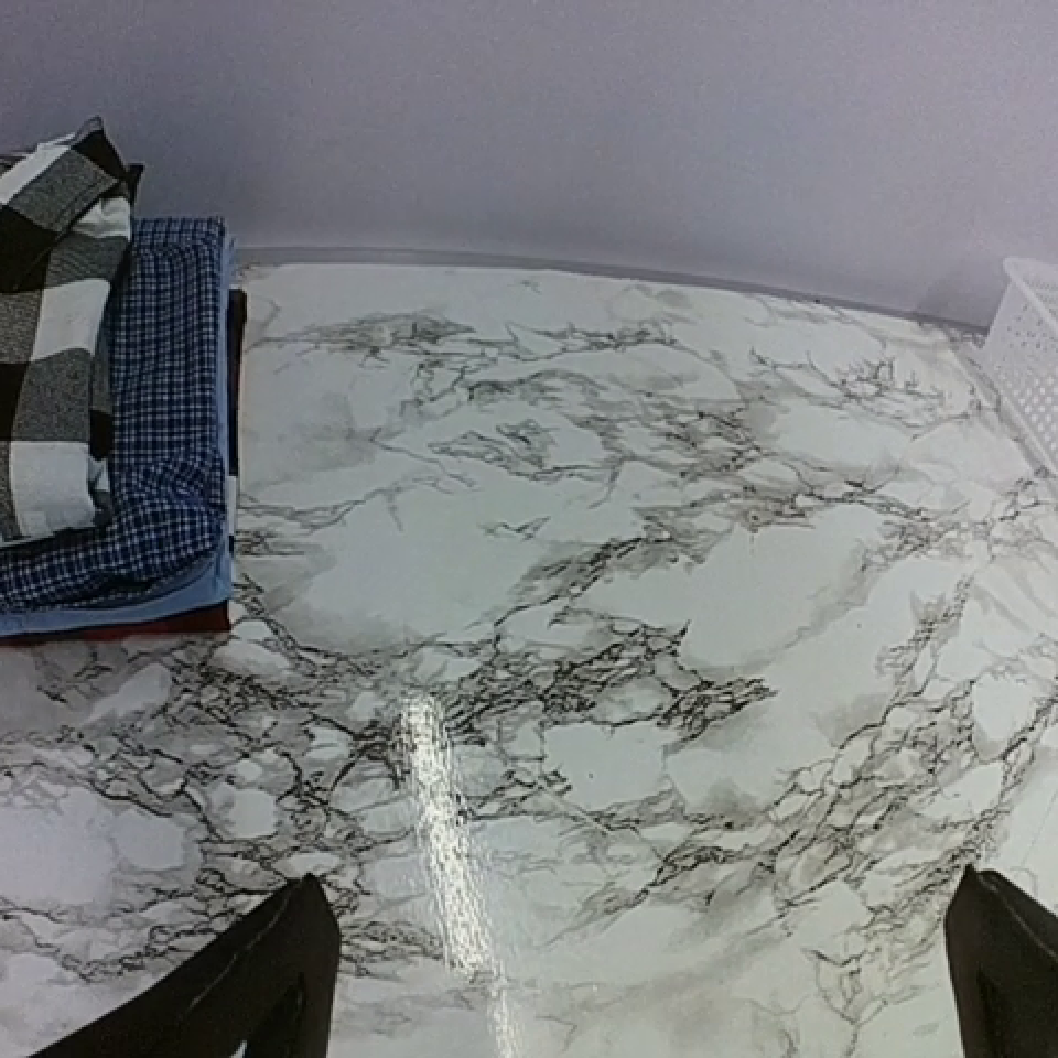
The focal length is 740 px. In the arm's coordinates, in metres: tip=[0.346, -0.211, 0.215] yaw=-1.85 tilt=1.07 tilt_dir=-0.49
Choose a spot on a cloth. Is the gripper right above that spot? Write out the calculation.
Cloth: at (20, 232)
Spot straight below the gripper: (456, 964)
Offset right in the picture ≈ -0.227 m
Offset up in the picture ≈ 0.208 m
Picture right, in the arm's axes = (cos(yaw), sin(yaw)) = (cos(-1.85), sin(-1.85)) = (-0.276, -0.961)
Picture up, in the arm's axes = (-sin(yaw), cos(yaw)) = (0.961, -0.276)
Move = offset right × picture right + offset up × picture up = -0.227 × (-0.276, -0.961) + 0.208 × (0.961, -0.276) = (0.263, 0.161) m
New position = tip + move = (0.346, -0.211) + (0.263, 0.161) = (0.609, -0.050) m
Length of the move = √(0.263² + 0.161²) = 0.308 m
Lined up (within 0.02 m)? 0.308 ≥ 0.02, so no
